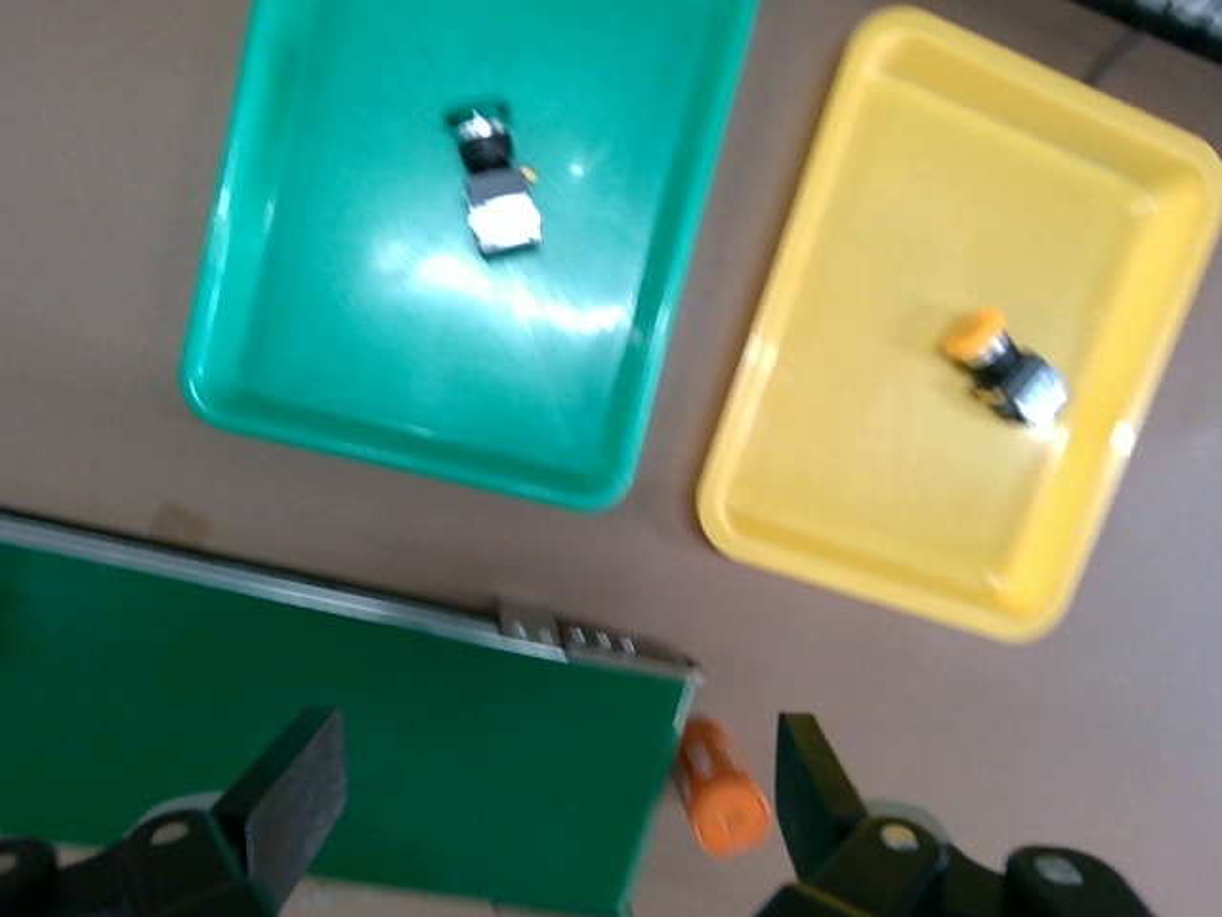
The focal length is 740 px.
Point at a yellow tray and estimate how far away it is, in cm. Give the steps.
Pixel: (900, 495)
Edge pixels: (873, 603), (1054, 73)
Size in the image = √((1054 - 873)² + (603 - 73)²) = 560 px
Physical size ≈ 33.5 cm
Depth = focal length · physical size / size in the image = 740 · 33.5 / 560 = 44.3 cm
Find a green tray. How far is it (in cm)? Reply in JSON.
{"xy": [382, 365], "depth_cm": 42.7}
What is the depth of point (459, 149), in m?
0.40
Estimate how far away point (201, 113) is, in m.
0.40
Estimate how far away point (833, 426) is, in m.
0.47
